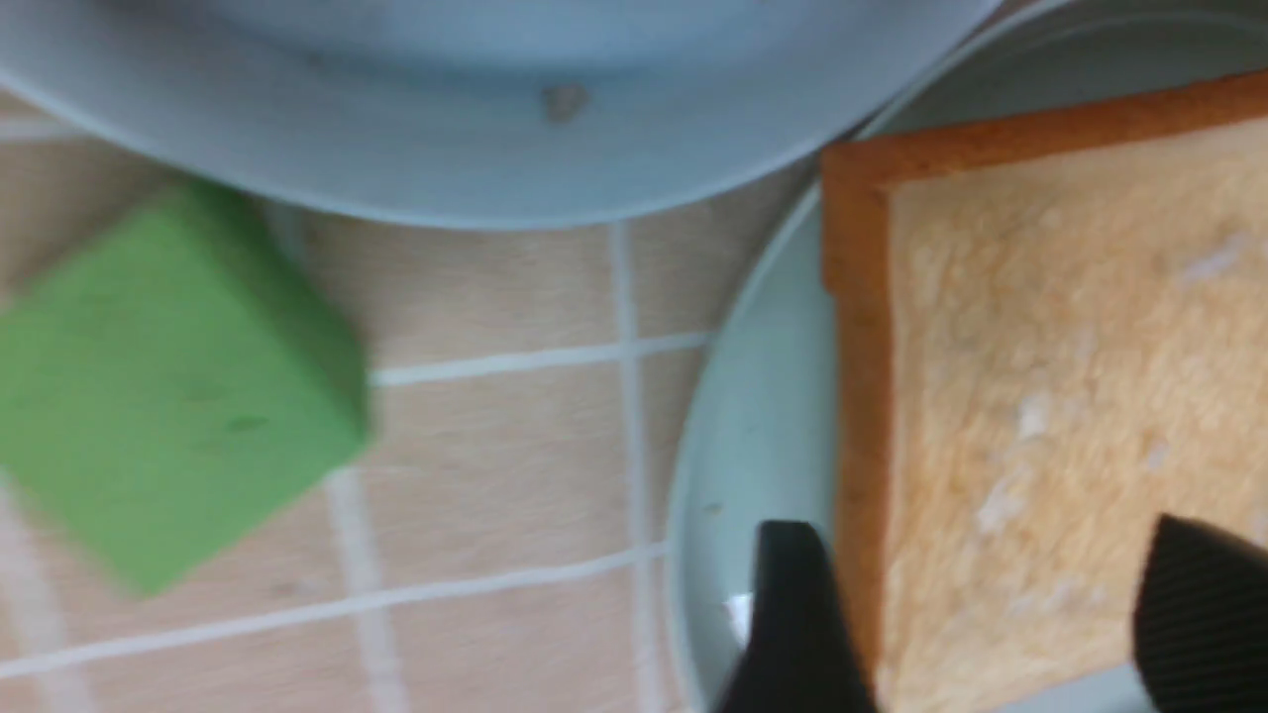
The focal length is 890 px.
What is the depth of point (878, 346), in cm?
13.3
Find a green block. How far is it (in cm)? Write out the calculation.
Pixel: (182, 359)
Edges: (22, 496), (310, 286)
Apparent size = √((310 - 22)² + (496 - 286)²) = 356 px
Physical size ≈ 4.3 cm
Depth = focal length × physical size / apparent size = 890 × 4.3 / 356 = 10.8 cm
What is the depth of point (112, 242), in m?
0.094
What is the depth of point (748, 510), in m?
0.168
